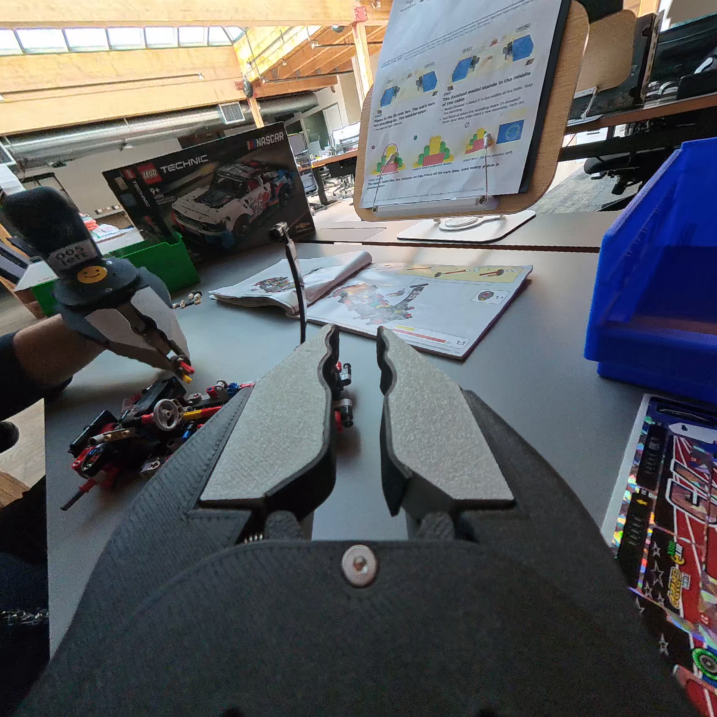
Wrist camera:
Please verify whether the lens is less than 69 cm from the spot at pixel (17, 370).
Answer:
Yes
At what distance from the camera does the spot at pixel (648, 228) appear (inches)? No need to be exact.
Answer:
9
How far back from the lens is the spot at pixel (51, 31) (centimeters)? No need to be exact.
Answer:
439
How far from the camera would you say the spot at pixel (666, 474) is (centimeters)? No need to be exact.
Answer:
16
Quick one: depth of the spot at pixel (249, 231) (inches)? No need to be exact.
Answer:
34
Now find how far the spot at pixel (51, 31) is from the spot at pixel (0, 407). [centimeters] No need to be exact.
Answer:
749
